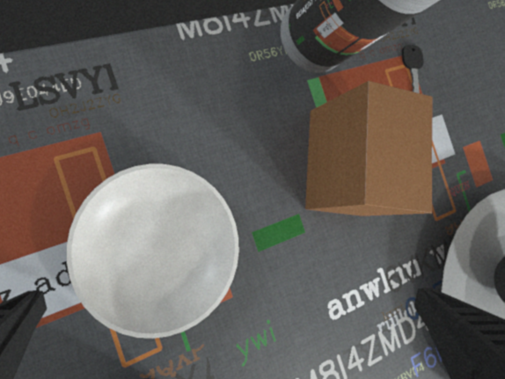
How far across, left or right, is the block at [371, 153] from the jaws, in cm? 10.1 centimeters right.
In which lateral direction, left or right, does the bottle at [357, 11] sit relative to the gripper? Right.
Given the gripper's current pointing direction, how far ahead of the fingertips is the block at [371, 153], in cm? Around 17.9 centimeters.
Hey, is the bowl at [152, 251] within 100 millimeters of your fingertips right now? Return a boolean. False
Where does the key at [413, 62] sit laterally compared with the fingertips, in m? 0.187 meters right.
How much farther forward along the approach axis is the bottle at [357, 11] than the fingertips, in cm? Around 21.5 centimeters.
